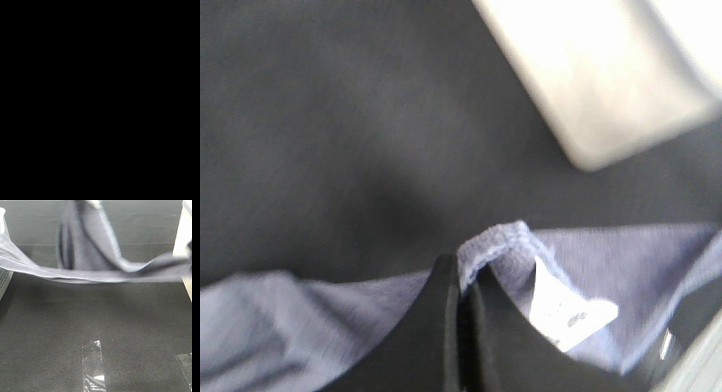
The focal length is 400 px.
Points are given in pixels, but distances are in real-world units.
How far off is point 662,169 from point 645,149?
0.117 ft

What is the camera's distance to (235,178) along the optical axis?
1.307 feet

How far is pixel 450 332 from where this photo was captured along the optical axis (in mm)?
80

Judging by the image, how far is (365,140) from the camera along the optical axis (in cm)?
44.9

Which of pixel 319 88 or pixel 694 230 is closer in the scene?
pixel 319 88

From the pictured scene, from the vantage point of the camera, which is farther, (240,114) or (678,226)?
(678,226)

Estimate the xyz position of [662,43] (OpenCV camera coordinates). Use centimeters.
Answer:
(17.4, -11.5, 34.8)

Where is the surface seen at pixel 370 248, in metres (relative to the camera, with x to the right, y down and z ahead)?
(-0.092, 0.073, 0.415)

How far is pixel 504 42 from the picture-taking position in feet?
1.771

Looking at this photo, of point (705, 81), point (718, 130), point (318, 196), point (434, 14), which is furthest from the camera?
point (718, 130)

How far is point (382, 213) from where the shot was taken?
430 millimetres

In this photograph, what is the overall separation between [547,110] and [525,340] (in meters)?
0.475

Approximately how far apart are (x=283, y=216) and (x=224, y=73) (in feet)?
0.545

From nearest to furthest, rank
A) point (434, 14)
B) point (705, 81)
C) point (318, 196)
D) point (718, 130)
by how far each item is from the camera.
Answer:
point (705, 81), point (318, 196), point (434, 14), point (718, 130)

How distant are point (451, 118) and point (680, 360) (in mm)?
392

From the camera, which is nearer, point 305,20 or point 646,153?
point 305,20

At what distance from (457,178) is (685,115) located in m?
0.238

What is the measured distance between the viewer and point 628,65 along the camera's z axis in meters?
0.389

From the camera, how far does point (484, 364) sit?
0.225ft

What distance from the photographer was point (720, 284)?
52.7cm

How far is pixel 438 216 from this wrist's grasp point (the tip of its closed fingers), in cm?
32.8

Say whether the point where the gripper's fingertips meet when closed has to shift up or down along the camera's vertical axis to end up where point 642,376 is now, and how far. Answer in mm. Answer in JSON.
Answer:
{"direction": "down", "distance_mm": 191}

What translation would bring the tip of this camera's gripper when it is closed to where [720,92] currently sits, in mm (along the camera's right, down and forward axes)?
(217, -102, 217)

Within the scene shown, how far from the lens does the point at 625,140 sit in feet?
1.469

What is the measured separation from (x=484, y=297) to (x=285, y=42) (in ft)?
1.488

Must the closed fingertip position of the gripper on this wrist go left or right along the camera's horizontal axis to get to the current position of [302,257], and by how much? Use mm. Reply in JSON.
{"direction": "left", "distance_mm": 152}

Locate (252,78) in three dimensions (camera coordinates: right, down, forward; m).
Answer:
(-0.221, -0.106, 0.433)
